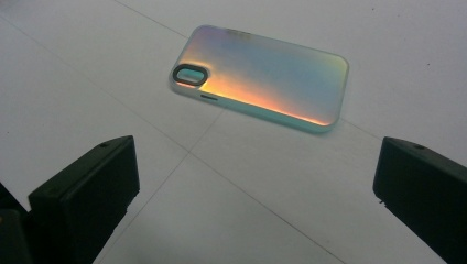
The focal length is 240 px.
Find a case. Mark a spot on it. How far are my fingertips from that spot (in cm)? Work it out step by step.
Where the fingertips would meet: pixel (252, 145), depth: about 11.2 cm
Case: pixel (261, 75), depth: about 21.3 cm
Ahead = object depth - fingertip depth = 21.3 - 11.2 = 10.1 cm
Right of the fingertips: about 1.7 cm
Down from the fingertips: about -5.7 cm
Distance = sqrt(ahead^2 + right^2 + down^2) = sqrt(10.1^2 + 1.7^2 + (-5.7)^2) = 11.7 cm
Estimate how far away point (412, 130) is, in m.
0.185
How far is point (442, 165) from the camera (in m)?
0.070
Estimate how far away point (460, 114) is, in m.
0.187
